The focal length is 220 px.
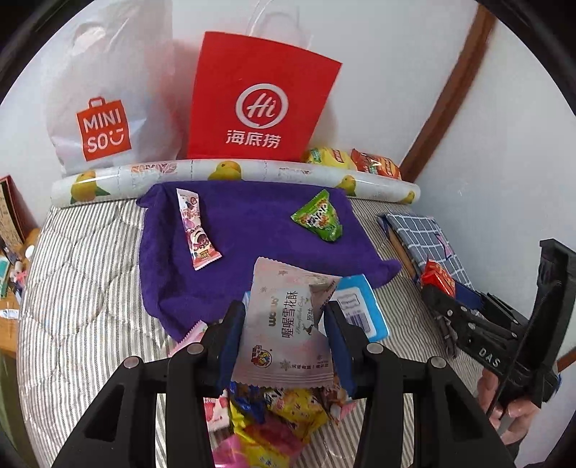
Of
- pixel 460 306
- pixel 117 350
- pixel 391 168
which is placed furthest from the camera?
pixel 391 168

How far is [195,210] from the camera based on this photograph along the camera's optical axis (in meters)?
0.30

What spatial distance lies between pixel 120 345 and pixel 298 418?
0.669 feet

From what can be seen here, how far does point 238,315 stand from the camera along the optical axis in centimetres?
10.0

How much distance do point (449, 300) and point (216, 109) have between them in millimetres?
388

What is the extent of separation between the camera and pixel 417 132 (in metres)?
0.57

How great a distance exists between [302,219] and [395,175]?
41.9 centimetres

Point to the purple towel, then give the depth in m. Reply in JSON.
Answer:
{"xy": [252, 230], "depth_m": 0.340}

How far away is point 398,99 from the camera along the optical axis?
1.503 ft

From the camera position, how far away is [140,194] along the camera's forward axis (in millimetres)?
297

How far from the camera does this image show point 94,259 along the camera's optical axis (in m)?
0.23

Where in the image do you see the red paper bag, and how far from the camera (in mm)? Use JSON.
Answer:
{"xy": [259, 97], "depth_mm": 286}

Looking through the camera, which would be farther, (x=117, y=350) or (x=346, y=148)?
(x=346, y=148)

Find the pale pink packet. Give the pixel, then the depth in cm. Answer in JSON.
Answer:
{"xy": [288, 328], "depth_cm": 11.4}

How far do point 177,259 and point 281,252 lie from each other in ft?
0.49

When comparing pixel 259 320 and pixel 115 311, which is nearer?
pixel 259 320

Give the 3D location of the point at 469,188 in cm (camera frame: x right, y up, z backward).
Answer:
(57.1, 19.1, -48.3)

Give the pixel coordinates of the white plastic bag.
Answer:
[107,108]

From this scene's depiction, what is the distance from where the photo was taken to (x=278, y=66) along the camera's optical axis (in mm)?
248

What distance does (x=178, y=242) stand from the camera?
280 millimetres

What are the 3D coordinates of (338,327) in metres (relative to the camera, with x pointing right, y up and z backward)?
(0.023, -0.034, -0.090)
